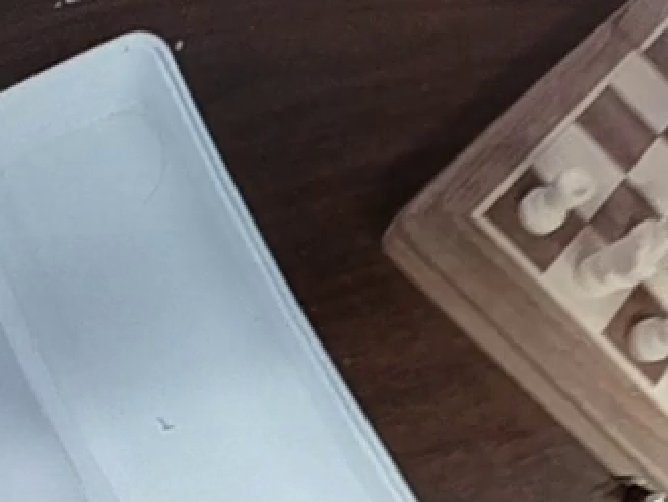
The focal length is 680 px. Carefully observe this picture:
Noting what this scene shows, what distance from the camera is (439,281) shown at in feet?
0.776

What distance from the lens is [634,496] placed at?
0.241 m

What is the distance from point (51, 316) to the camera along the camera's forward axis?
228mm

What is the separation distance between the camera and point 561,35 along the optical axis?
30.2cm

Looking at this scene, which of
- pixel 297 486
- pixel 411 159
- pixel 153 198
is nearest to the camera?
pixel 297 486

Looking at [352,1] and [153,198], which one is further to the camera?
[352,1]

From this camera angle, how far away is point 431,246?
23.3cm

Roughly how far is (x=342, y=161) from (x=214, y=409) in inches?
4.13

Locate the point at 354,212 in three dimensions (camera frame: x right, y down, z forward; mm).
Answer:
(8, -15, 259)

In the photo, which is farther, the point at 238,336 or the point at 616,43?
the point at 616,43

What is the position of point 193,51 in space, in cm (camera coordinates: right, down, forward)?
(-5.9, -8.1, 26.9)

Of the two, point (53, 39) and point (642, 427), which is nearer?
point (642, 427)

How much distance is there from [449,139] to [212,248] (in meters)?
0.106

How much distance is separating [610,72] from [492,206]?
89 mm

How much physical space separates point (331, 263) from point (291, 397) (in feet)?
0.169

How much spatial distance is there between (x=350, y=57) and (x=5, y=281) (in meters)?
0.161

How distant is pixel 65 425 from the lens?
0.217 metres

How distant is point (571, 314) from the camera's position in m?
0.234

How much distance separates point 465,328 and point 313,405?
63 millimetres

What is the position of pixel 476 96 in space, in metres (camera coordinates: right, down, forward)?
(0.059, -0.067, 0.283)

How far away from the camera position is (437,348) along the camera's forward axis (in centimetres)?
24.8

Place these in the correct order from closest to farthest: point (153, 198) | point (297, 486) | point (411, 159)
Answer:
point (297, 486) → point (153, 198) → point (411, 159)

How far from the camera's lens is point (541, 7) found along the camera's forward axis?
0.306 m
